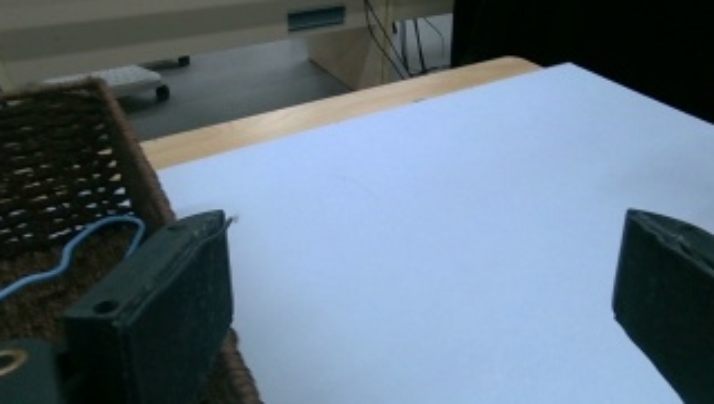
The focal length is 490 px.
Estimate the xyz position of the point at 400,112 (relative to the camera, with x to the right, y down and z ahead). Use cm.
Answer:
(5.0, -10.2, 55.7)

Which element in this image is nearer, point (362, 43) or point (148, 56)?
point (148, 56)

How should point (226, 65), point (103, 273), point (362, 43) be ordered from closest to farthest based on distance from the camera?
point (103, 273), point (362, 43), point (226, 65)

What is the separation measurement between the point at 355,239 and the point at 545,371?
0.166 m

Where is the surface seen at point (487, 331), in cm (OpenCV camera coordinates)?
(8.6, 8.5, 31.5)

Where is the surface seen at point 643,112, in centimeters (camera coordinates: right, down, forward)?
(35.0, -10.9, 57.8)

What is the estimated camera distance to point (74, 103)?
1.065 ft

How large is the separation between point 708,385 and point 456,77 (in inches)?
25.55

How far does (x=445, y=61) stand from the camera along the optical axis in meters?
2.036

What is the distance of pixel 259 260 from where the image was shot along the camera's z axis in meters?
0.362

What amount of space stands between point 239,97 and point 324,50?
0.448 m

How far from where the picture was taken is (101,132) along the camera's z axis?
1.124ft

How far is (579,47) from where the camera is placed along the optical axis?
1234mm

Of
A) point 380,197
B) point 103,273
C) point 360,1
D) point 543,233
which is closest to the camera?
point 103,273

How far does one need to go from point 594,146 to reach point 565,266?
0.206 metres

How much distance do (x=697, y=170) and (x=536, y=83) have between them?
23.1 cm

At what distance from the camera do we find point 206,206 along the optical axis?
41.0 cm

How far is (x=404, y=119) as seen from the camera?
1.795ft

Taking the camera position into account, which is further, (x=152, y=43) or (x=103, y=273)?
(x=152, y=43)

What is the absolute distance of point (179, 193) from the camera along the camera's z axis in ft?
1.391

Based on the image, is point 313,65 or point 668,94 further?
point 313,65

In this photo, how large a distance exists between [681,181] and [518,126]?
171 mm

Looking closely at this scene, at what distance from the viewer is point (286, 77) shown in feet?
6.704
